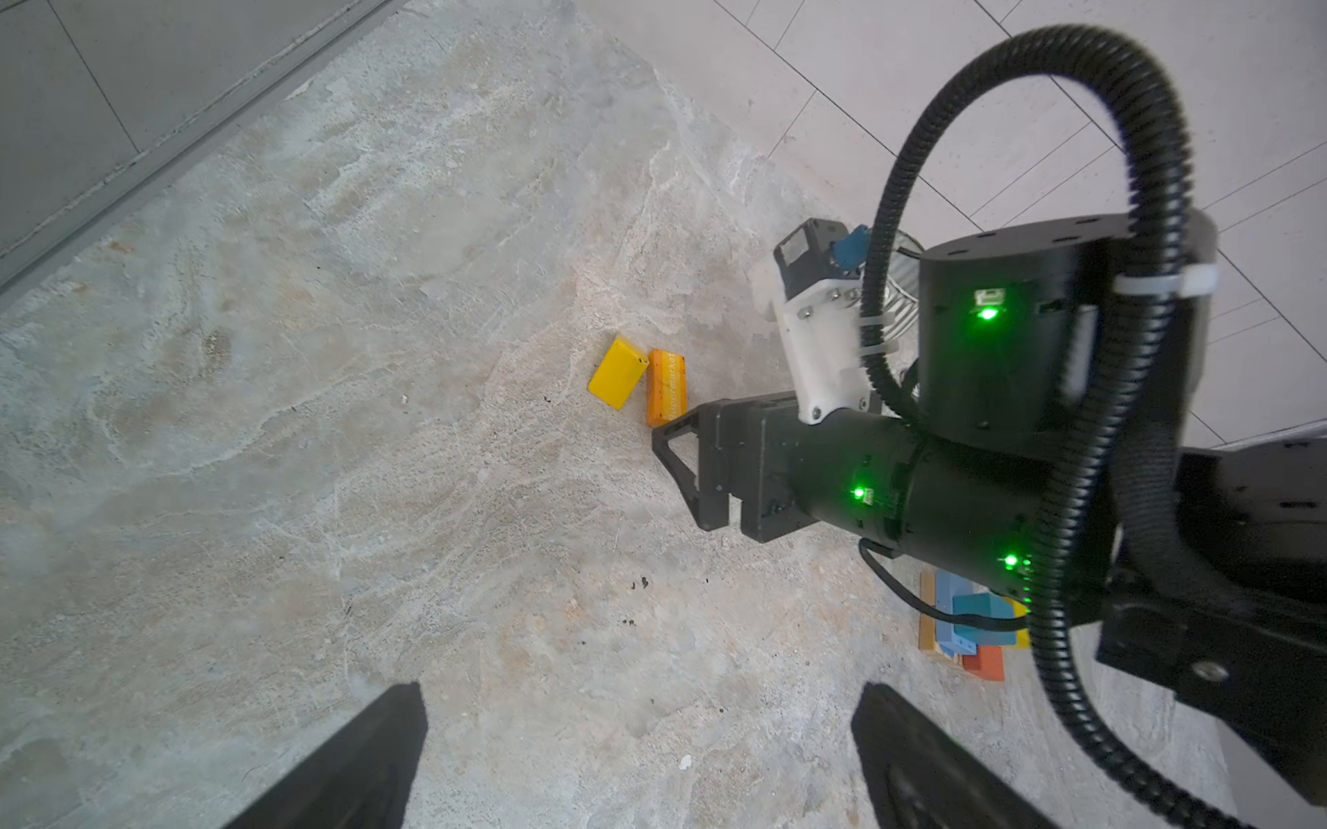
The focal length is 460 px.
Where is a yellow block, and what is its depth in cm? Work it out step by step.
Position in the image: (624, 364)
Edge pixels: (602, 399), (635, 347)
Span in pixels = √((635 − 602)² + (399 − 347)²) = 62 px
True span ≈ 4.3 cm
Depth = focal length × true span ÷ span in pixels = 460 × 4.3 ÷ 62 = 31.9 cm
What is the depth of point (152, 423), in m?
0.230
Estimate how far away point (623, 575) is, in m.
0.303
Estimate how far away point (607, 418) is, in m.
0.334
